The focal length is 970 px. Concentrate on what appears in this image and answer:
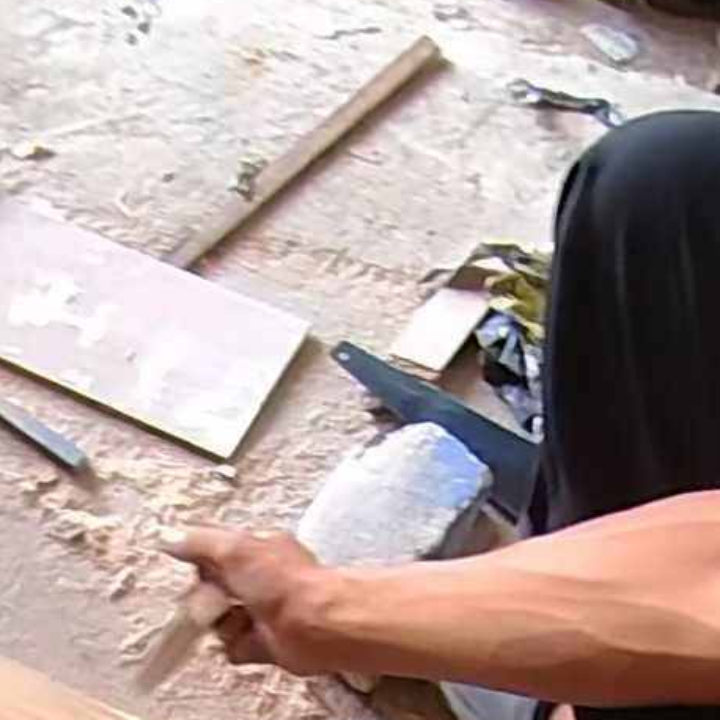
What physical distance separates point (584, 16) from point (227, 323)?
811mm

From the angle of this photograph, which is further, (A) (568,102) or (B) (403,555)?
(A) (568,102)

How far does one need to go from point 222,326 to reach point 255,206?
0.543 ft

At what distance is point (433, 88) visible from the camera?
123.1 cm

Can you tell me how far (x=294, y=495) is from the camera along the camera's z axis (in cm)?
88.1

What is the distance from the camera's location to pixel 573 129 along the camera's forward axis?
1.22 metres

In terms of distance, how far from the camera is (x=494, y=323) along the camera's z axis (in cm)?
96.6

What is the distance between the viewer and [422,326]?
1.00m

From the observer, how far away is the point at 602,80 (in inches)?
51.88

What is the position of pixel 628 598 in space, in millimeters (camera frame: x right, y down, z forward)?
(112, 99, 401)

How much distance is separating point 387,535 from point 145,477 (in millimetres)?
245

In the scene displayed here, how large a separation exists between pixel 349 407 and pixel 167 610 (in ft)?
0.85

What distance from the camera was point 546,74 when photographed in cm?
130.9

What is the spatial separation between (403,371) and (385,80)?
0.44 metres

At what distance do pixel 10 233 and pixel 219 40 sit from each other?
402 millimetres

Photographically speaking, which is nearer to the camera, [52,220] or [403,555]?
[403,555]

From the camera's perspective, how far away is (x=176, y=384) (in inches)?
36.97

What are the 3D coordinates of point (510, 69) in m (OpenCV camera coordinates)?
(0.197, -0.380, 1.295)

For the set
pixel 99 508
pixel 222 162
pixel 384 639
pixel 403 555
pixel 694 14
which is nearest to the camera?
pixel 384 639

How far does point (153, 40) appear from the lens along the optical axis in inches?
49.49

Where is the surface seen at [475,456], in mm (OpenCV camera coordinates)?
(101, 85, 849)

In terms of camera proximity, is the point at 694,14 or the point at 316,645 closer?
the point at 316,645

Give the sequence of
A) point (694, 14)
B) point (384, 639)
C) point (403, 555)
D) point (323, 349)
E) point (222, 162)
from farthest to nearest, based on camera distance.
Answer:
1. point (694, 14)
2. point (222, 162)
3. point (323, 349)
4. point (403, 555)
5. point (384, 639)
